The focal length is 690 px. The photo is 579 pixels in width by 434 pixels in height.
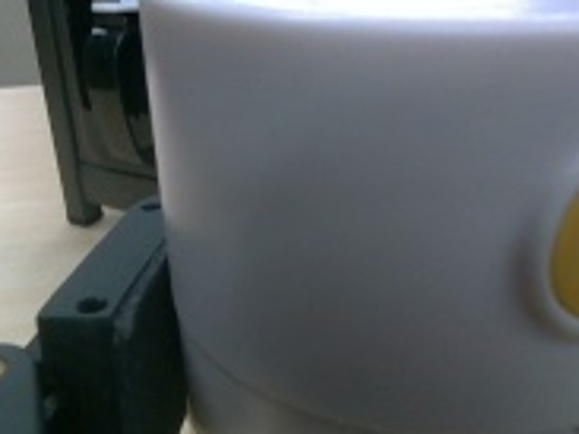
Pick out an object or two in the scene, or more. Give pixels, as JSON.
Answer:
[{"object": "white-lidded glass jar", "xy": [457, 248]}]

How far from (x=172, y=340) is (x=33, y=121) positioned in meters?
0.431

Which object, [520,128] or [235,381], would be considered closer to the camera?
[520,128]

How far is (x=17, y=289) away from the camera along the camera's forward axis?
10.91 inches

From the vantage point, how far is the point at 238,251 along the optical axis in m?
0.061

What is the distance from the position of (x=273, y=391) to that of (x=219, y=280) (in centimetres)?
1.1

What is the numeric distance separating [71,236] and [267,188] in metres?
0.279

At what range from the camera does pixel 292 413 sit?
6.5 cm

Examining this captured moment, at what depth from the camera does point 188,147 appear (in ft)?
0.202

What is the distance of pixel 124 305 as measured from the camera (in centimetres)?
7.3

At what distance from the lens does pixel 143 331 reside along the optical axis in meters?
0.074

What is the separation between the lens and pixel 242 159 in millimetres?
56

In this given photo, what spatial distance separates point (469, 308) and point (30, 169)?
1.245ft

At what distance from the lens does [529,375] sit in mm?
57

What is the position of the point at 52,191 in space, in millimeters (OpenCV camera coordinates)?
(-120, -13, 364)

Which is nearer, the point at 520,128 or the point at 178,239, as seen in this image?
the point at 520,128

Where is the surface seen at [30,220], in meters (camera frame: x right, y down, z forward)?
(-0.121, 0.001, 0.335)
